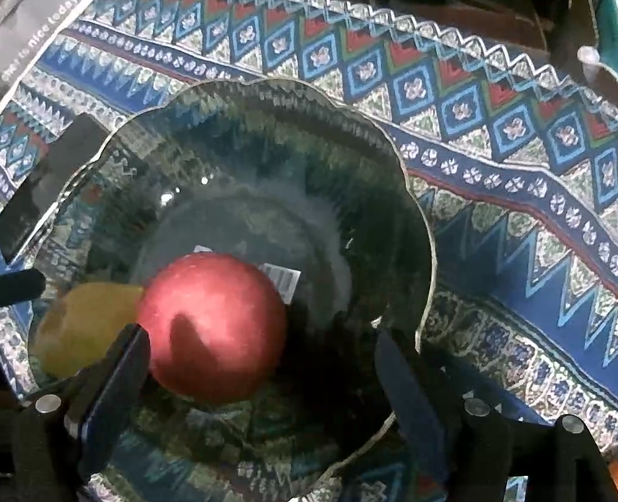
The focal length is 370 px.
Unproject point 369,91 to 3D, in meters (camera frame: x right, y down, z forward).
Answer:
(0.042, -0.105, 0.226)

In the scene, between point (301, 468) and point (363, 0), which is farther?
point (363, 0)

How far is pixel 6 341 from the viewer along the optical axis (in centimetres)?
22.2

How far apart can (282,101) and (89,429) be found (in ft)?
0.608

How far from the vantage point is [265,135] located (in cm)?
21.0

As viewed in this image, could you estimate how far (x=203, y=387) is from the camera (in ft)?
0.451

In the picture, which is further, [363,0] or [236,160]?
[363,0]

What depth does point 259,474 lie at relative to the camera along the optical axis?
0.171m

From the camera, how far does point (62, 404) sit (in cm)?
7.0

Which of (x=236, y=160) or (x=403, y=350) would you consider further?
(x=236, y=160)

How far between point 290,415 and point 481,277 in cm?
11.8

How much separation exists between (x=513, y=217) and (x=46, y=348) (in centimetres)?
25.7

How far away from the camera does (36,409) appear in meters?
0.064

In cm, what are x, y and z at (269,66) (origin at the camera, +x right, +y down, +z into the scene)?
(-2.7, -14.0, 25.4)

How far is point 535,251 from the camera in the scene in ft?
0.512

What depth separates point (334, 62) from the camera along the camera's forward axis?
9.34 inches

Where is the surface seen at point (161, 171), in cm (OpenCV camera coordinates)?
(-10.2, -5.6, 23.7)

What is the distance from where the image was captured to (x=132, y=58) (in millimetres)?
299

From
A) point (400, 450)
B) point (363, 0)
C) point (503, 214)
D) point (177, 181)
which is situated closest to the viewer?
point (400, 450)

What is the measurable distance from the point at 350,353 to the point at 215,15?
296 millimetres

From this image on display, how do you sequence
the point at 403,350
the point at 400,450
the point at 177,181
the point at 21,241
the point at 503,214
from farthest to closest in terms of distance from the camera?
the point at 21,241, the point at 177,181, the point at 503,214, the point at 400,450, the point at 403,350

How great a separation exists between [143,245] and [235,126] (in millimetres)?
107
